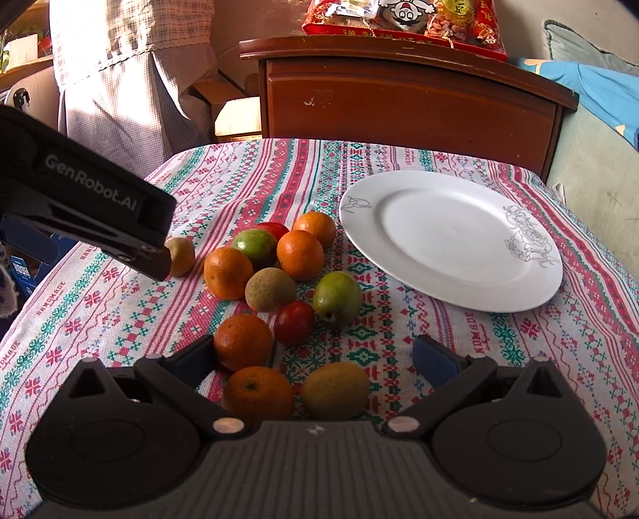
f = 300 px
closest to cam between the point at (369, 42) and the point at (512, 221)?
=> point at (512, 221)
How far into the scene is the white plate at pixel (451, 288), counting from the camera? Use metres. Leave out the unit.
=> 0.174
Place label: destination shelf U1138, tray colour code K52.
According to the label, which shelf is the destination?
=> The destination is shelf U1138.
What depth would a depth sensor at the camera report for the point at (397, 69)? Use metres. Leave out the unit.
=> 0.310
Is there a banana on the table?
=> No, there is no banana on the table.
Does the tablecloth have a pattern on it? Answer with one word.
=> Yes
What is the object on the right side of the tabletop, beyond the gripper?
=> It is a white plate with a grey design on its rim.
